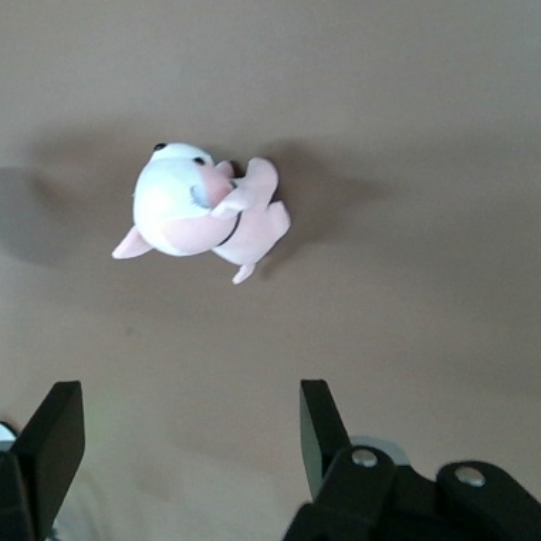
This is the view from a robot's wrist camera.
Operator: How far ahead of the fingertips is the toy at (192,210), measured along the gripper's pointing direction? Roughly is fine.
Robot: Approximately 0.35 metres.
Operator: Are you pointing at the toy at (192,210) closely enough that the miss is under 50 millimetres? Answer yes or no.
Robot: Yes.
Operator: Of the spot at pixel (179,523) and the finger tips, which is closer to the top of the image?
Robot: The finger tips.
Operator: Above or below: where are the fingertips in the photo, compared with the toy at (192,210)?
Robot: Below.
